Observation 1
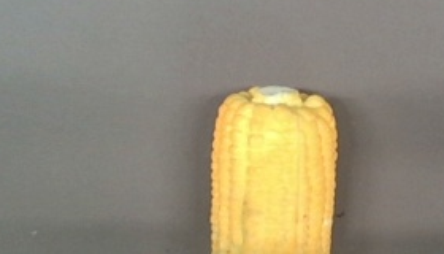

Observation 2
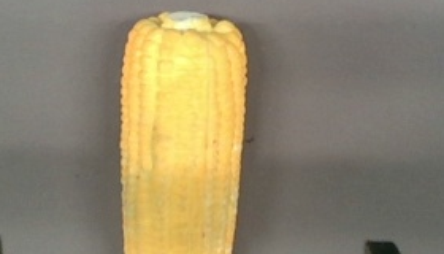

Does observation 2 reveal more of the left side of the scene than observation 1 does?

No

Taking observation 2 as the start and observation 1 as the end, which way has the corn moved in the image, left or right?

Right

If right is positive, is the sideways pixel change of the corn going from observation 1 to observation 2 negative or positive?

Negative

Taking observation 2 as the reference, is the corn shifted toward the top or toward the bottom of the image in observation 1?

Toward the bottom

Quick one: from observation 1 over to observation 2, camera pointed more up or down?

Down

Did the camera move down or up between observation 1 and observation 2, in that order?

Down

